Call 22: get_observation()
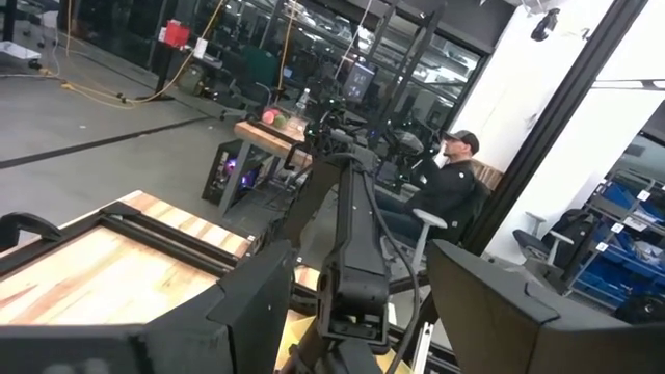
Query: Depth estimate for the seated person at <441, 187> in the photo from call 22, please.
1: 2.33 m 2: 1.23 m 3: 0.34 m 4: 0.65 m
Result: 1: 2.33 m
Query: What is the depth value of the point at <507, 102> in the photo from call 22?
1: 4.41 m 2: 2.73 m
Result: 1: 4.41 m
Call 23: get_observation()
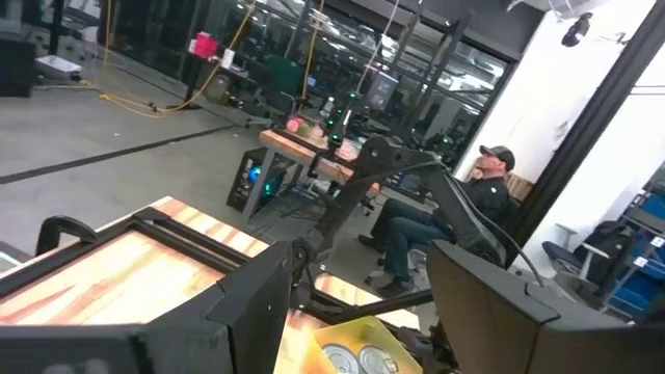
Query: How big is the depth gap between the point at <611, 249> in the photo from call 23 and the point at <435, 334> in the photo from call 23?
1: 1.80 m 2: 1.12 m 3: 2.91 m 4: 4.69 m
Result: 3: 2.91 m
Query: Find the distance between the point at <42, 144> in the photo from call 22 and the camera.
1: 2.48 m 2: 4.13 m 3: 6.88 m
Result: 1: 2.48 m
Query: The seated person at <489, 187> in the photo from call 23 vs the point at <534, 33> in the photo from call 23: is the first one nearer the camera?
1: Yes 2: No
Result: 1: Yes
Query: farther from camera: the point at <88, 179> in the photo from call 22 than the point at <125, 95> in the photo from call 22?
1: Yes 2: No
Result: 2: No
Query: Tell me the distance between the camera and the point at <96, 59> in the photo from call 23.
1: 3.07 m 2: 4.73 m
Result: 2: 4.73 m
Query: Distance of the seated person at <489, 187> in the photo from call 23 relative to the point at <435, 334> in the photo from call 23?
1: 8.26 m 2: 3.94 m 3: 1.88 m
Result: 3: 1.88 m
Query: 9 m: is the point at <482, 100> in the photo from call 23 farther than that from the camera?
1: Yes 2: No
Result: 2: No
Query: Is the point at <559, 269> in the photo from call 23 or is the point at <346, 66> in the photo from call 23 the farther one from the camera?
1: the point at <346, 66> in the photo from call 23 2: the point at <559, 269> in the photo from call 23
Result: 1: the point at <346, 66> in the photo from call 23
